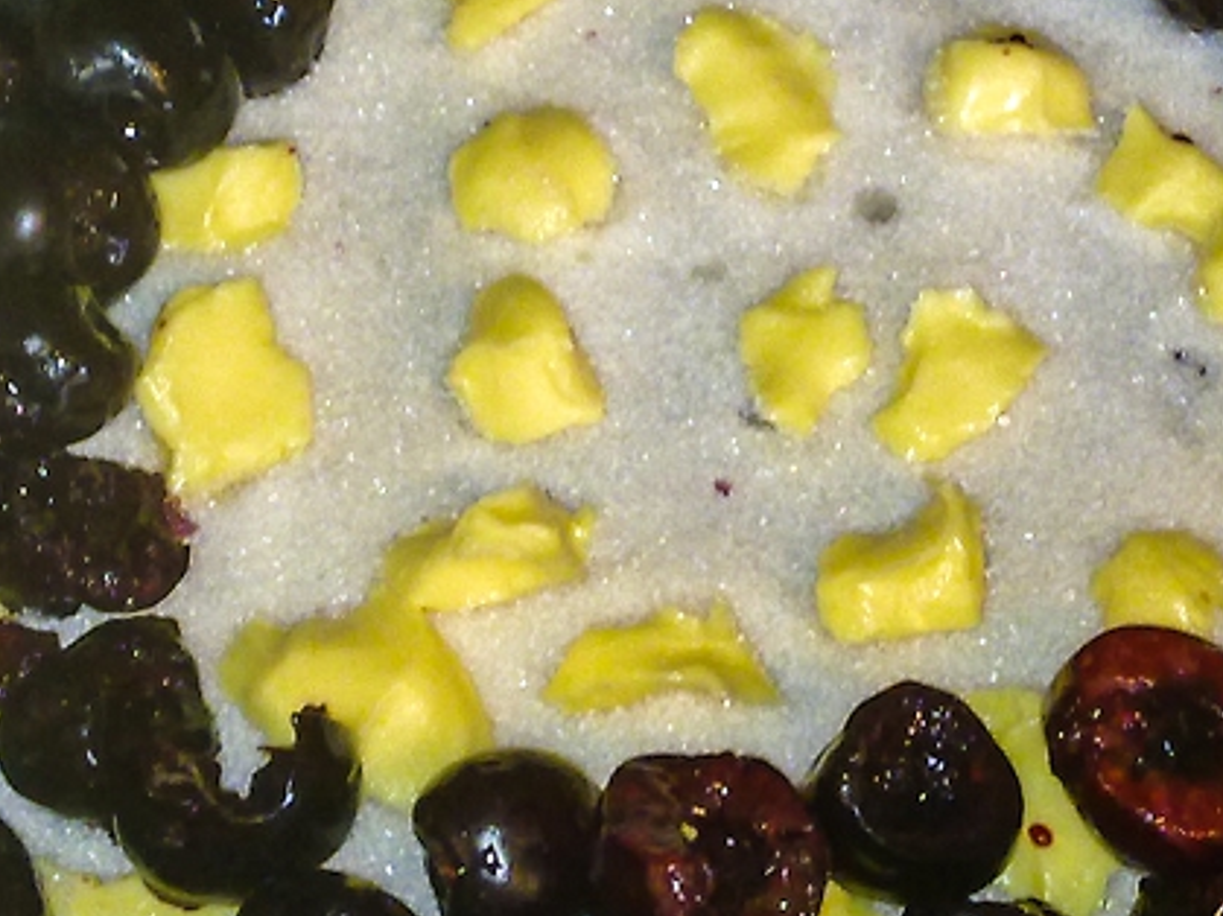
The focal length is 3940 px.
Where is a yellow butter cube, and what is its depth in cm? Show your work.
Location: (366, 689)
Edge pixels: (232, 646), (494, 736)
Size in the image = √((494 − 232)² + (736 − 646)²) = 277 px
Real size ≈ 2.6 cm
Distance from the camera = focal length × real size / size in the image = 3940 × 2.6 / 277 = 37.0 cm
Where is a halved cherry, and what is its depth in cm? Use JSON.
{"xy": [1174, 745], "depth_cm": 36.2}
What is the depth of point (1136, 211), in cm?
40.2
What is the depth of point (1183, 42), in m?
0.420
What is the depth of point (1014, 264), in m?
0.403
